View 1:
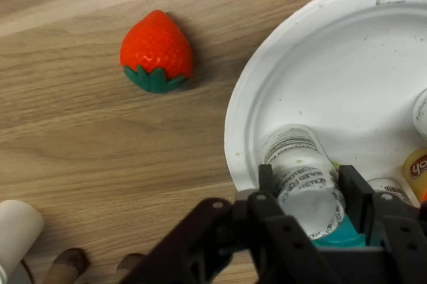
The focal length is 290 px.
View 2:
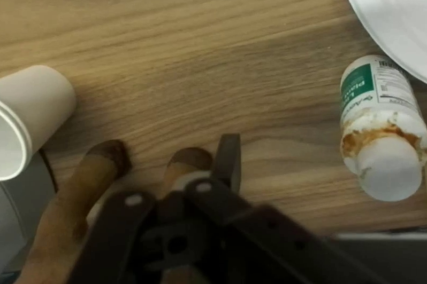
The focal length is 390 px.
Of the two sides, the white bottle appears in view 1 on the right.
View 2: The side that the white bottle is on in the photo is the right.
